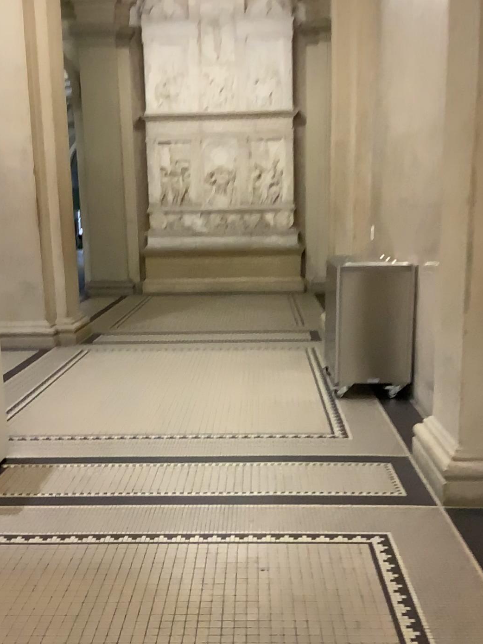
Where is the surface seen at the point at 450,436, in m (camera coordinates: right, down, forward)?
(1.05, 0.57, 3.68)

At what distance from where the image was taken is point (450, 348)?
3726 mm

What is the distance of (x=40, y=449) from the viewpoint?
4455 mm

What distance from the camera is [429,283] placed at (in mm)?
4586

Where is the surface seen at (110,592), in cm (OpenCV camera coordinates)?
(-50, 104, 279)

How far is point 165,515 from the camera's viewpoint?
138 inches

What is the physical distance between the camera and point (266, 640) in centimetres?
246

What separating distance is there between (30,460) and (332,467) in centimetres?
177

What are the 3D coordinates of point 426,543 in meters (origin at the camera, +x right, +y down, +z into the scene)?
(0.79, 0.95, 3.14)

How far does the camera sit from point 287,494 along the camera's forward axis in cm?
373

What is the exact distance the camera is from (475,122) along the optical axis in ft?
11.3

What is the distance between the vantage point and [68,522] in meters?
3.43

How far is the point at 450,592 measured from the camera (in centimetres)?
273
